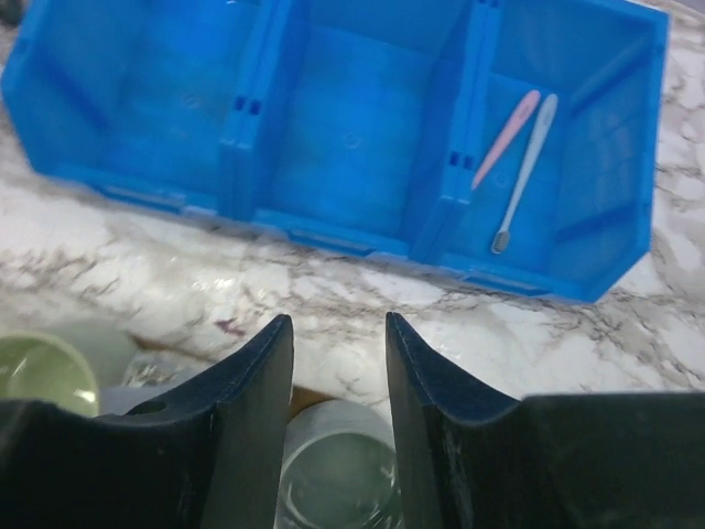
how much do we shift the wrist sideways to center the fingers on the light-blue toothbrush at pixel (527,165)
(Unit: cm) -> Right 17.6 centimeters
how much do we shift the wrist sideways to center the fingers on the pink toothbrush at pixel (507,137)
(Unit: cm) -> Right 15.7 centimeters
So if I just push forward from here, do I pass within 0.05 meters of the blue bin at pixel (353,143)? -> No
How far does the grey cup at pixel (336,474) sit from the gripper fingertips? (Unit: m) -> Around 0.236 meters
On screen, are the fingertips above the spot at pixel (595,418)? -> Yes
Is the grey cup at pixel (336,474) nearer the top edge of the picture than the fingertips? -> No
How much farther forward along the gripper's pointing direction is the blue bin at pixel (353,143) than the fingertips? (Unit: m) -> Around 0.274 meters
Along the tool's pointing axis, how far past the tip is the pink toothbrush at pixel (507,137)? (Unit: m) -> Around 0.292 meters
